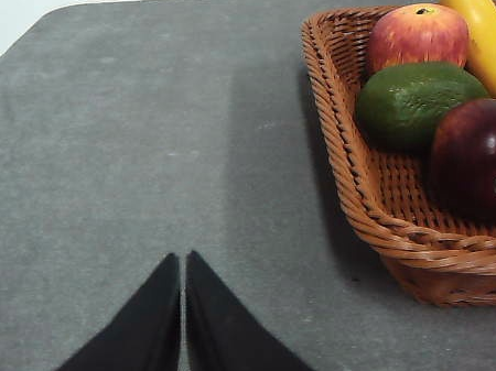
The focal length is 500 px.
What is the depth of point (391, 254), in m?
0.205
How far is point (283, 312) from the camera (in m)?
0.250
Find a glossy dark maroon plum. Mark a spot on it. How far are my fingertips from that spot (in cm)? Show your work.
Where the fingertips would meet: pixel (187, 267), depth ≈ 12.3 cm
Glossy dark maroon plum: pixel (477, 178), depth ≈ 25.5 cm
Forward = object depth - fingertip depth = 25.5 - 12.3 = 13.2 cm
Right of the fingertips ≈ 14.8 cm
Down from the fingertips ≈ -1.4 cm
Straight-line distance = √(forward² + right² + down²) = √(13.2² + 14.8² + (-1.4)²) = 19.9 cm
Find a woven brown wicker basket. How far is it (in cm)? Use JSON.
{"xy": [451, 261], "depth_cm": 19.7}
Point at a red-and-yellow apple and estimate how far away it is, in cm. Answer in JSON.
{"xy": [419, 31], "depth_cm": 34.6}
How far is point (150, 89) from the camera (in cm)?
47.4
